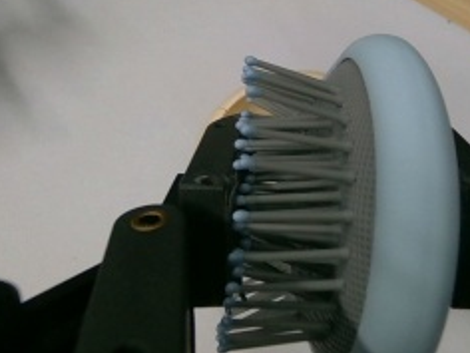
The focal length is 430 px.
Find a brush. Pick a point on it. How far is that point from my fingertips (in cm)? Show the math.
Where the fingertips would meet: pixel (316, 140), depth ≈ 11.2 cm
Brush: pixel (343, 258), depth ≈ 7.2 cm
Forward = object depth - fingertip depth = 7.2 - 11.2 = -4.0 cm
Right of the fingertips ≈ 0.1 cm
Down from the fingertips ≈ 1.7 cm
Total distance = sqrt(forward^2 + right^2 + down^2) = sqrt((-4.0)^2 + 0.1^2 + 1.7^2) = 4.3 cm
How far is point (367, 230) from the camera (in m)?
0.07
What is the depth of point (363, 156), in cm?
7.5
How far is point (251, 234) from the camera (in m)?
0.07
